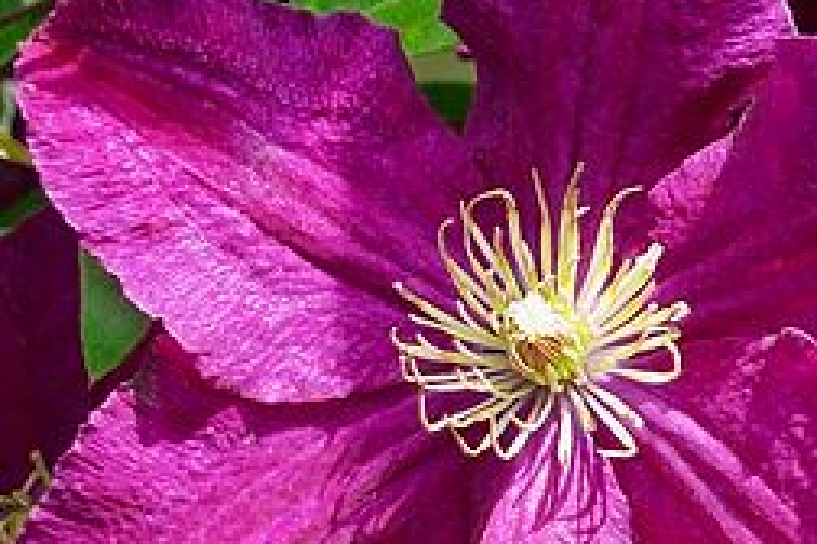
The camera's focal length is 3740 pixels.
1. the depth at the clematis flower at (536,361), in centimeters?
It's about 46.9 cm away.
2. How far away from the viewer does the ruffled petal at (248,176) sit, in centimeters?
Somewhere near 45.9 cm.
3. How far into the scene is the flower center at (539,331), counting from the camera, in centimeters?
The flower center at (539,331) sits about 46.8 cm away.
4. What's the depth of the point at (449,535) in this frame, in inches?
18.6 in from the camera.
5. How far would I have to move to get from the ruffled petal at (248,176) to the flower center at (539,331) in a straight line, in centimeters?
It comes to 4.1 cm.
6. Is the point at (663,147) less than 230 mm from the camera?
No.
